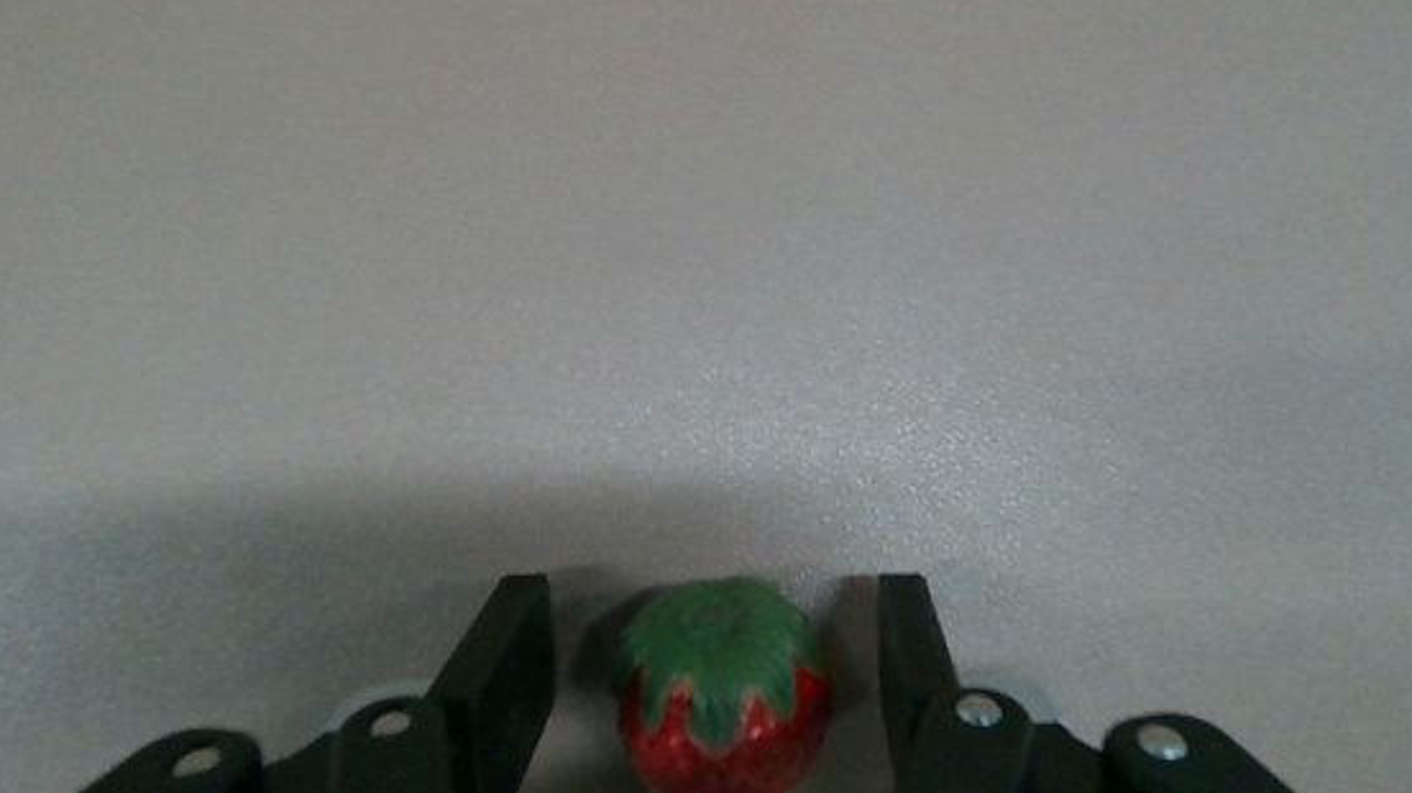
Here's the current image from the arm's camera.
How broad is the small red strawberry (metres)? Just the number.
0.032

what is distance of the small red strawberry to the camera
Give it in metres. Just the number.
0.134

